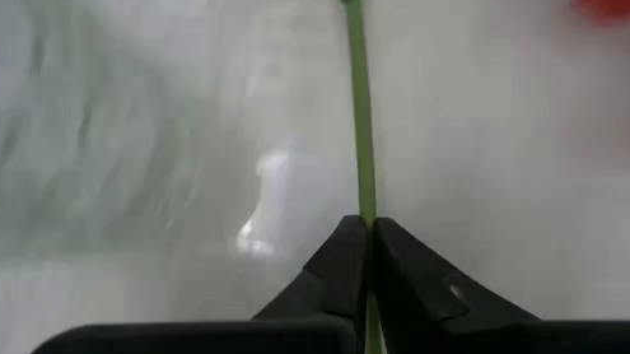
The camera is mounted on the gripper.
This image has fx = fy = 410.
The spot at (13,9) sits 13 cm from the camera.
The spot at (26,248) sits 12 cm from the camera.
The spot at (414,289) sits 7 cm from the camera.
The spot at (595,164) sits 11 cm from the camera.
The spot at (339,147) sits 11 cm from the camera.
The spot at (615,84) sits 11 cm from the camera.
